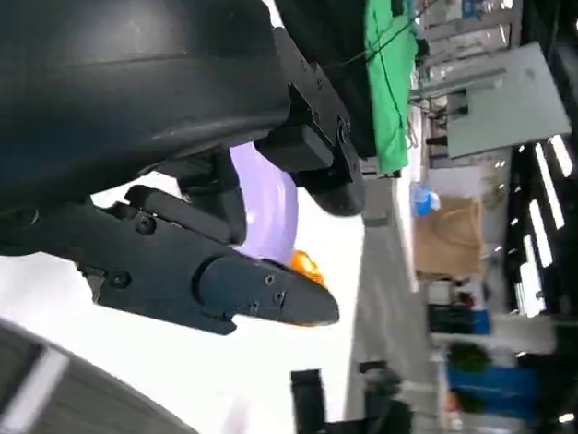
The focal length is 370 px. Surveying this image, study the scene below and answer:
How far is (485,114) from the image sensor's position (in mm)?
1264

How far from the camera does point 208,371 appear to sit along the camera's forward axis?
1.105 feet

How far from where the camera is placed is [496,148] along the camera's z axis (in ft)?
3.819

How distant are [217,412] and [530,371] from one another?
5.627 meters

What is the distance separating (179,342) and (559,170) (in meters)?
5.428

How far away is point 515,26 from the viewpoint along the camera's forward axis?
490.3cm

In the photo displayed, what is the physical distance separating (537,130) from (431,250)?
52.5 centimetres

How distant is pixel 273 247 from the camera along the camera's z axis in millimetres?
449

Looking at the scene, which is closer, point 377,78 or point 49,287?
point 49,287

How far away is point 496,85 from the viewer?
51.21 inches

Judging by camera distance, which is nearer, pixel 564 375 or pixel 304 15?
pixel 304 15

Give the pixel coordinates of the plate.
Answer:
[274, 204]

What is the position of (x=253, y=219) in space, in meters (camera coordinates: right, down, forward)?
(-0.040, 0.003, 0.424)

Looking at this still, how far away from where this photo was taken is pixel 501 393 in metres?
4.653

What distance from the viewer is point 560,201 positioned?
440.2cm

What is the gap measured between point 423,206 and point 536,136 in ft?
1.432

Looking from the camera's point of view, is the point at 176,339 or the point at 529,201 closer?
the point at 176,339

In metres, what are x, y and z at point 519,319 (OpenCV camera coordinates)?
(3.081, 1.382, 4.740)
